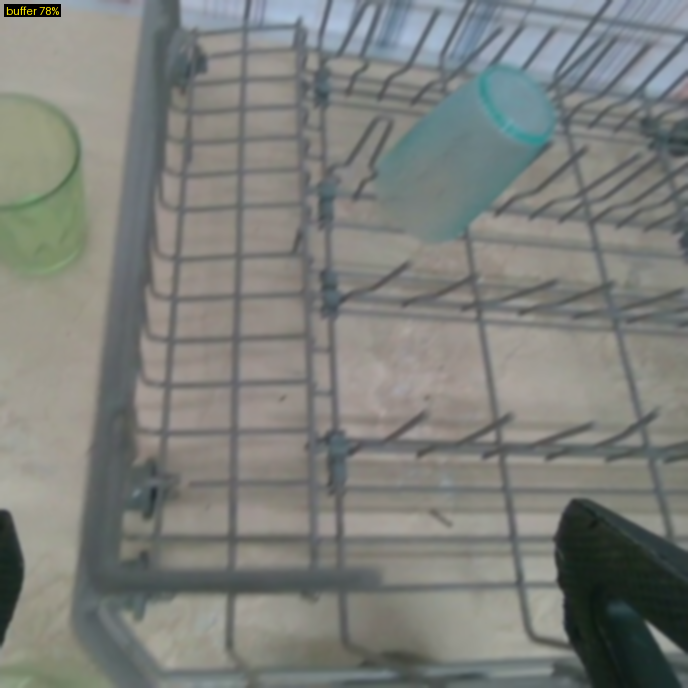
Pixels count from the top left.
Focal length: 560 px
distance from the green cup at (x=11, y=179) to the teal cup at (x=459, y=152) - 30 centimetres
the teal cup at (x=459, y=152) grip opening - 7 centimetres
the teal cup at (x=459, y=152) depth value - 34 centimetres
